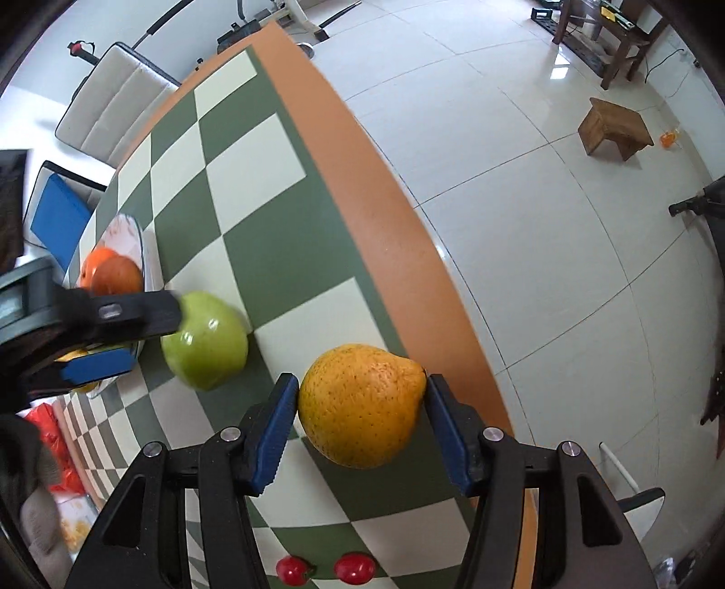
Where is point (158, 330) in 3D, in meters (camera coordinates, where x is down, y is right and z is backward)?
(0.009, -0.082, -0.092)

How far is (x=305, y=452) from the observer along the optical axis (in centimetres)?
16.4

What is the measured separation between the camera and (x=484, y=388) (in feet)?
0.443

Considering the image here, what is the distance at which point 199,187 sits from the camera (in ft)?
0.629

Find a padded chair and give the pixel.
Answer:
(118, 100)

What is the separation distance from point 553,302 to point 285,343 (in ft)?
2.248

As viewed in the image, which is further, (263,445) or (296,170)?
(296,170)

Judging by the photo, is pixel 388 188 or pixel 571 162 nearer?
pixel 388 188

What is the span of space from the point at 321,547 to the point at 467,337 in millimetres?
199

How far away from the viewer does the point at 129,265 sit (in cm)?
16.5

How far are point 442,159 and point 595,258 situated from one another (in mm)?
522

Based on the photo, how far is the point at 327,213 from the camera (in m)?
0.161

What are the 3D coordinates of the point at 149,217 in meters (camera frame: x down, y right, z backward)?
(-0.091, -0.212, -0.211)

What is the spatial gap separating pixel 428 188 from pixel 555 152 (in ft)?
1.433

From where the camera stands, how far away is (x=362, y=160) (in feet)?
0.504

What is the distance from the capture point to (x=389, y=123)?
74.4 cm

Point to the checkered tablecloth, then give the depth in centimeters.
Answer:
[254, 181], 17.6 centimeters

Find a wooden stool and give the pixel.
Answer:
[614,129]

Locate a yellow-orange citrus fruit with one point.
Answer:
(360, 408)

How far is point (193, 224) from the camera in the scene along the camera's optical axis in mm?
191
